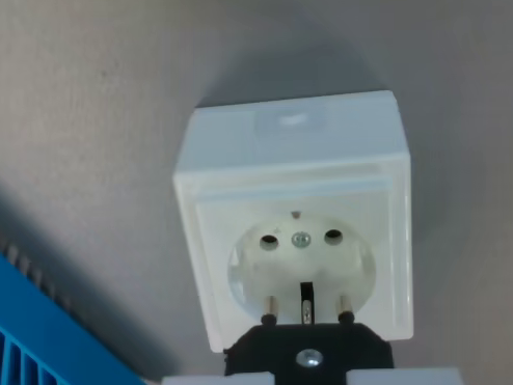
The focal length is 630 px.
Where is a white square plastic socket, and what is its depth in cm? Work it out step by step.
Location: (294, 187)
Edges: (184, 229), (409, 214)
Apparent size = sqrt((409 - 184)^2 + (229 - 214)^2) = 225 px
True size: about 5.8 cm
Distance = focal length * true size / apparent size = 630 * 5.8 / 225 = 16.2 cm
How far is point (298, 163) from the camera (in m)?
0.16
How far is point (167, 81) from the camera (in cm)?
19.3
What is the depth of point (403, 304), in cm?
17.5
